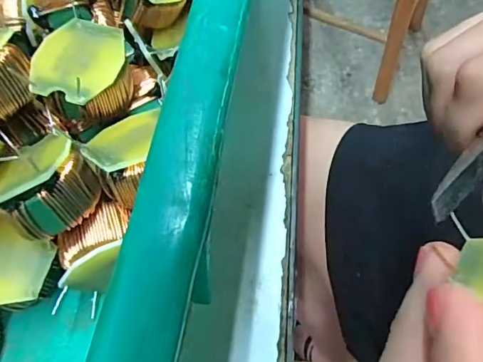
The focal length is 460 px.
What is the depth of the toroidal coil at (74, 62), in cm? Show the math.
Edges: (87, 20), (87, 119)
Actual span ≈ 3.1 cm
Span in the image = 119 − 20 = 99 px
Distance = focal length × actual span / span in the image = 460 × 3.1 / 99 = 14.4 cm
